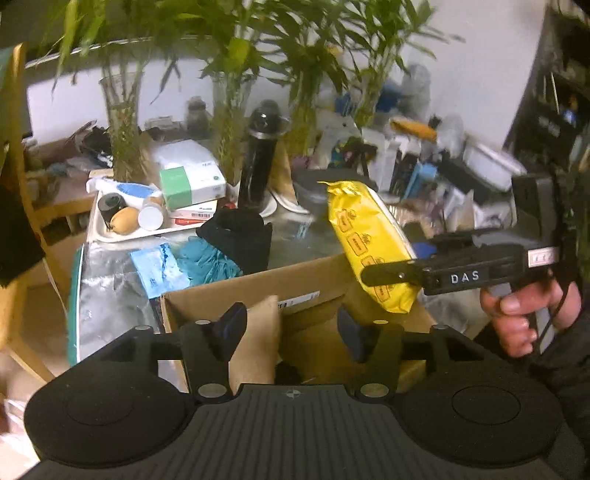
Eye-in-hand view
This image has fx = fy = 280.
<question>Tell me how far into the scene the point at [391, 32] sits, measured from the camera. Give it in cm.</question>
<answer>Looks like 58.9 cm.</answer>
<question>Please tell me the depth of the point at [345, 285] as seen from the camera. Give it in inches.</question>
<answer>14.8 in from the camera.</answer>
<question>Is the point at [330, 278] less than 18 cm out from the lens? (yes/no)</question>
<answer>no</answer>
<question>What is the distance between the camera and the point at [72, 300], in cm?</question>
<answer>It's roughly 36.0 cm from the lens.</answer>
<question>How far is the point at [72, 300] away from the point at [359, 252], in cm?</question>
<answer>They're about 47.3 cm apart.</answer>
